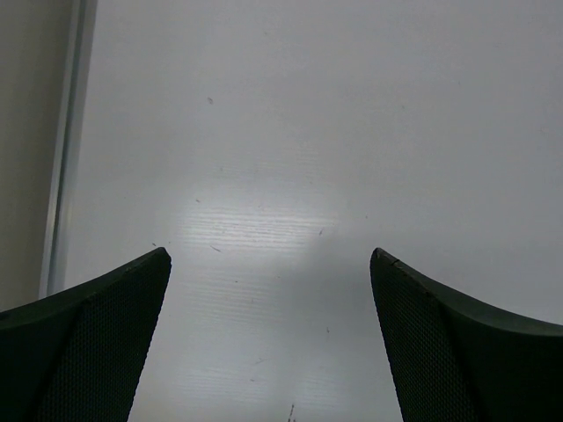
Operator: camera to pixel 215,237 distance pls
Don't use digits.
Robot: thirty-eight centimetres
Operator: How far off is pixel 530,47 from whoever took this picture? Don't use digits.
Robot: thirty-seven centimetres
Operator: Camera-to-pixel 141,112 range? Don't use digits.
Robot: forty centimetres
